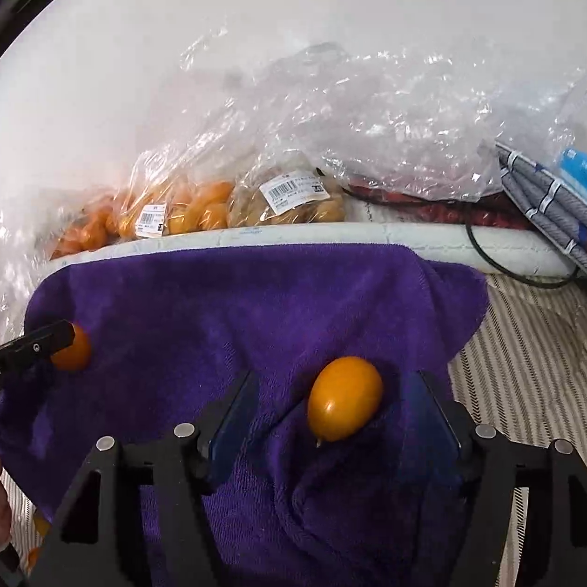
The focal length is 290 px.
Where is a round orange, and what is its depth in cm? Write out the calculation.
Location: (348, 389)
Edges: (320, 372), (364, 425)
Apparent size = sqrt((364 - 320)^2 + (425 - 372)^2) = 69 px
Real size: about 3.1 cm
Depth = focal length * real size / apparent size = 290 * 3.1 / 69 = 13.0 cm
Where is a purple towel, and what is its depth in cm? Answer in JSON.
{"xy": [172, 324], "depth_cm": 18.3}
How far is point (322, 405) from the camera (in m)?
0.121
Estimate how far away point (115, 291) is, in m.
0.200
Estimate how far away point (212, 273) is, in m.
0.192
